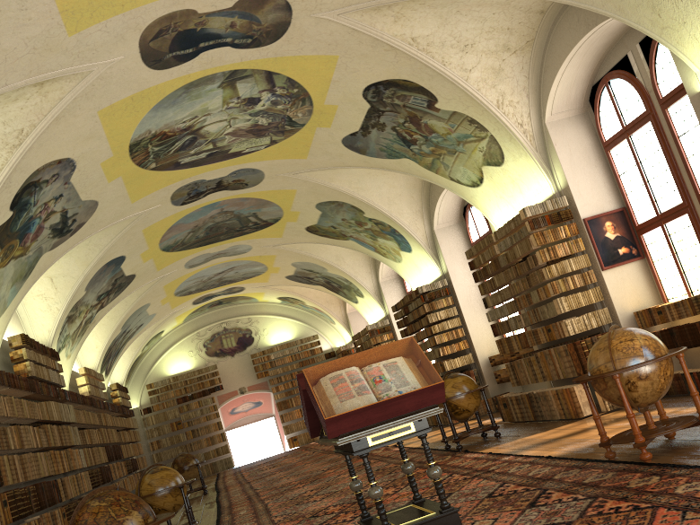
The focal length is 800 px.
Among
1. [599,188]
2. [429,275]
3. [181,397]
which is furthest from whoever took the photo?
[181,397]

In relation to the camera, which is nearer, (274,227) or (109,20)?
(109,20)

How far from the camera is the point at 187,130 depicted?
618 inches

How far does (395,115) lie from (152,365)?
2523cm

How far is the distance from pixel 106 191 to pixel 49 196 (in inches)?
79.8

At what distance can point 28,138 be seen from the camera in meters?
12.1

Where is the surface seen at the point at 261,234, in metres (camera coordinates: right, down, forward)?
(-2.89, -0.91, 25.92)

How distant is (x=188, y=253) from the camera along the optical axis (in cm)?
2560

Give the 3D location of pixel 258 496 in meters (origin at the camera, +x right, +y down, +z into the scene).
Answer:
(-2.08, 5.29, 17.93)

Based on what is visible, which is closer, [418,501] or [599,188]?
[418,501]

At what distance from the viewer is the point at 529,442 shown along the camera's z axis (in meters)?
12.9

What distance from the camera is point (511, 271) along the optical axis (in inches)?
622

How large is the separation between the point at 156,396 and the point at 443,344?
57.7ft

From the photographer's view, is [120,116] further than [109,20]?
Yes

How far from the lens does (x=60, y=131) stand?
1270cm

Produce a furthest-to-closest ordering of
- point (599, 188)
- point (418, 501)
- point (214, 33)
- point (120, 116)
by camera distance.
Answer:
point (599, 188) → point (120, 116) → point (214, 33) → point (418, 501)

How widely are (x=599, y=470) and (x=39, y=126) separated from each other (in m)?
9.28

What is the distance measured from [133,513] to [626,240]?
10347 millimetres

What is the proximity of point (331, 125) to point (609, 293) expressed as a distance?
21.8 feet

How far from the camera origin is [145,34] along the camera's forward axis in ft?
37.8

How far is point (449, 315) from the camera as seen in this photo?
2199 cm

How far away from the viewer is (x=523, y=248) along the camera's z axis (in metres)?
14.9

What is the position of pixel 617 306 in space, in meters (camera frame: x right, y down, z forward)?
(4.75, 0.78, 14.30)
